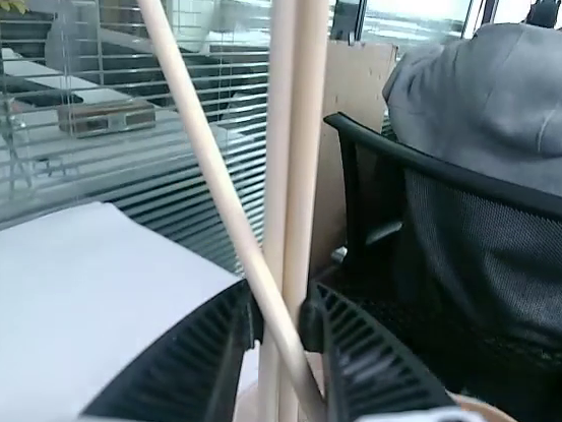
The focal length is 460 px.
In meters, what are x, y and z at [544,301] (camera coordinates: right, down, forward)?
(0.372, 0.128, 0.644)

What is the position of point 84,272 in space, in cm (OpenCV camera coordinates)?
(-26.3, 8.2, 62.8)

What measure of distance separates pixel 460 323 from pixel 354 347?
0.729m

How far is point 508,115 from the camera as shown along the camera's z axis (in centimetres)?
65.9

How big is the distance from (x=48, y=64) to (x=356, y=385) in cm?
80.0

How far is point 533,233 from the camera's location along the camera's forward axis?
0.613m

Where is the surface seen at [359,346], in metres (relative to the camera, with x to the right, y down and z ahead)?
(0.017, 0.030, 0.101)

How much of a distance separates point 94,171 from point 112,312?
37.6 cm

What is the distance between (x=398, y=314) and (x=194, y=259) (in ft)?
1.288

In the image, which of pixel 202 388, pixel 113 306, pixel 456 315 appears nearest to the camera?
pixel 202 388

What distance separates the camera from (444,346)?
2.557 feet

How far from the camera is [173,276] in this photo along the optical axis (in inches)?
24.96

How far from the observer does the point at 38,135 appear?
757 mm

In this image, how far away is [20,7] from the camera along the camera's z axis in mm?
686

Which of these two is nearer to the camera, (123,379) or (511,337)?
(123,379)

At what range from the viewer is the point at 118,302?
575 millimetres

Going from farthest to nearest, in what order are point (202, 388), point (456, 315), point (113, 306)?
point (456, 315) > point (113, 306) > point (202, 388)

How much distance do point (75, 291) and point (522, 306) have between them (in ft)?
2.013

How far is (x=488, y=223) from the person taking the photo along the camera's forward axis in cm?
65.1

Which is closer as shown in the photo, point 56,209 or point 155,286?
point 155,286

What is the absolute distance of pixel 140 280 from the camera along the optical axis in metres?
0.621

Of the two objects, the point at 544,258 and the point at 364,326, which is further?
the point at 544,258

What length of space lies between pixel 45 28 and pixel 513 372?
896 mm
